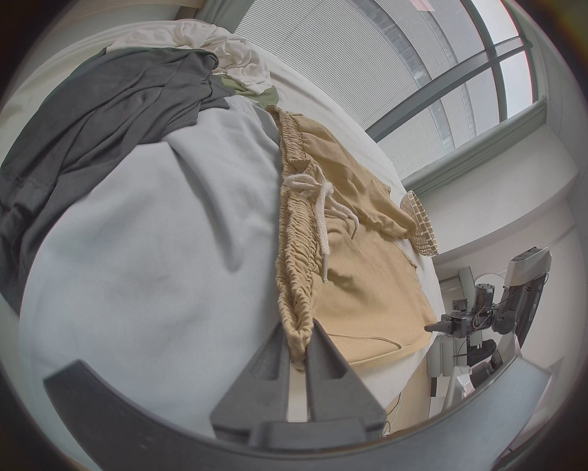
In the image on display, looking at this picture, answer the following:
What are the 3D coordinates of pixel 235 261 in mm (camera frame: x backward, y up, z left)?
(-111, -18, 42)

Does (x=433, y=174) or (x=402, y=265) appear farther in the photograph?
(x=433, y=174)

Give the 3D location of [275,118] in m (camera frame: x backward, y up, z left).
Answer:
(-0.202, 0.173, 0.027)

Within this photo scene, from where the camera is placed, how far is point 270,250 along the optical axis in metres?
0.134

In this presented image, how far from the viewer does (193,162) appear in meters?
0.093

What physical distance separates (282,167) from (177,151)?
12.4 cm

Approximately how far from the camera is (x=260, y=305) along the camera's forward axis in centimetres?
10.6

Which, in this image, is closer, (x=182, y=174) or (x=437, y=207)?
(x=182, y=174)

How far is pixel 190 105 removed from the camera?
0.098 meters

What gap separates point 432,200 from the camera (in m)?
1.522

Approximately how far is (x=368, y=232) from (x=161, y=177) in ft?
0.931

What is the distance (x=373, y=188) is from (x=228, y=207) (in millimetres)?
300

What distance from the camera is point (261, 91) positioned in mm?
222

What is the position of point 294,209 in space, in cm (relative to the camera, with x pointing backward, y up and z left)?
(-12.9, 2.1, -0.1)

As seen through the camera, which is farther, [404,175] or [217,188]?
[404,175]

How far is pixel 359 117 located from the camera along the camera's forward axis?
1.101 metres

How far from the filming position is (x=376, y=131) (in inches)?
45.05

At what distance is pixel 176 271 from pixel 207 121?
0.130 metres

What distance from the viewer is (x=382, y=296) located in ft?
0.670

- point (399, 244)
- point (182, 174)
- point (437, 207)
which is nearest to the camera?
point (182, 174)

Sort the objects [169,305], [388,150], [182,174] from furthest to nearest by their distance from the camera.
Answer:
[388,150] → [182,174] → [169,305]

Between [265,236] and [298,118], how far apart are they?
19.3 cm

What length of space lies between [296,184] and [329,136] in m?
0.136
